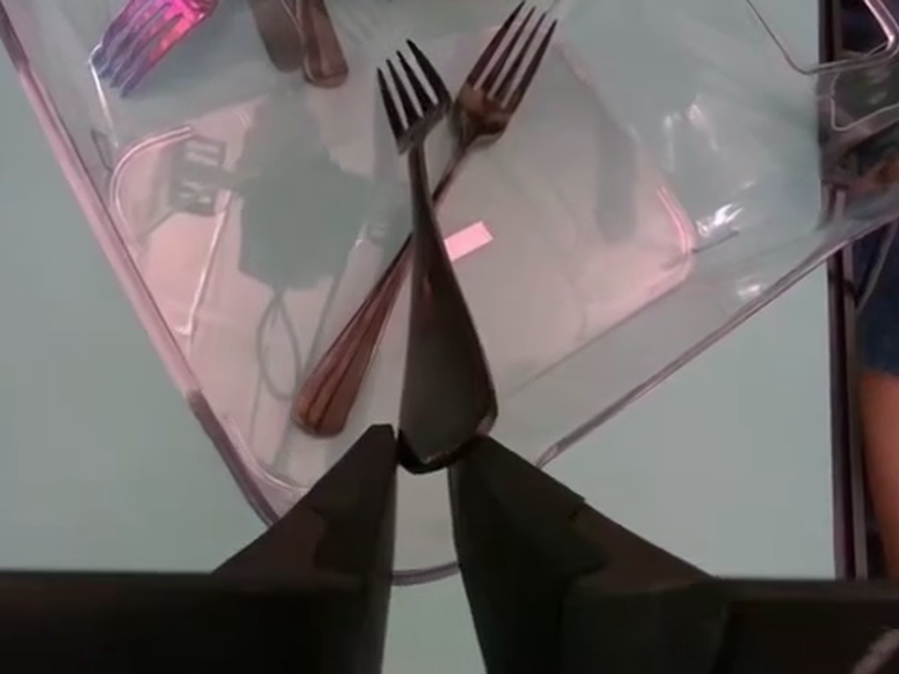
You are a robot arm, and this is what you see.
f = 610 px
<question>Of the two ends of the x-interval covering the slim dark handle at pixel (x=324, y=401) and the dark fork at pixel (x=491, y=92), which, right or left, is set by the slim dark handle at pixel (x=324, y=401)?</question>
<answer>left</answer>
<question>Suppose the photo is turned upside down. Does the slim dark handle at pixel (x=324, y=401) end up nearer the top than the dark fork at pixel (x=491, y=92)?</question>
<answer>yes</answer>
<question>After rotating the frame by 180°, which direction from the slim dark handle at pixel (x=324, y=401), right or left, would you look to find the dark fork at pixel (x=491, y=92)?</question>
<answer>left</answer>
